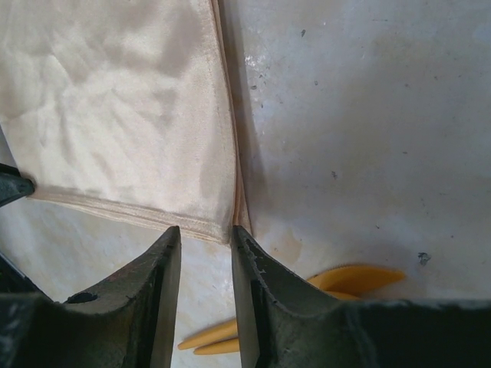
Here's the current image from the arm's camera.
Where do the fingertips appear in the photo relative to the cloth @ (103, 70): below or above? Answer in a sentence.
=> In the photo, the fingertips are below the cloth @ (103, 70).
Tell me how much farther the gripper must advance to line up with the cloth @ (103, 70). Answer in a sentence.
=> In the gripper's forward direction, the gap from the tips to the cloth @ (103, 70) measures 3.7 inches.
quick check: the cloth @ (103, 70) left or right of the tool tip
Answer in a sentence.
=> In the photo, the cloth @ (103, 70) is found to the left of the gripper.
